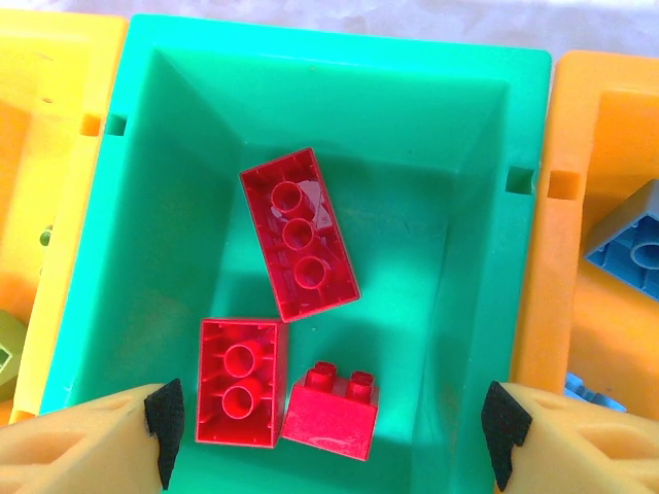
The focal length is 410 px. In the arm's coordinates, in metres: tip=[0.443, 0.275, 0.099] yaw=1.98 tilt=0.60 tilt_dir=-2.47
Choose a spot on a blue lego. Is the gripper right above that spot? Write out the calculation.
Blue lego: at (623, 242)
Where the gripper would land: (364, 355)
Offset right in the picture ≈ 0.104 m
Offset up in the picture ≈ 0.046 m
Picture right, in the arm's axes = (cos(yaw), sin(yaw)) = (cos(1.98), sin(1.98)) = (-0.398, 0.917)
Picture up, in the arm's axes = (-sin(yaw), cos(yaw)) = (-0.917, -0.398)
Move = offset right × picture right + offset up × picture up = 0.104 × (-0.398, 0.917) + 0.046 × (-0.917, -0.398) = (-0.084, 0.077) m
New position = tip + move = (0.443, 0.275) + (-0.084, 0.077) = (0.359, 0.352) m
Distance to move = √((-0.084)² + 0.077²) = 0.114 m
Lined up (within 0.02 m)? 0.114 ≥ 0.02, so no
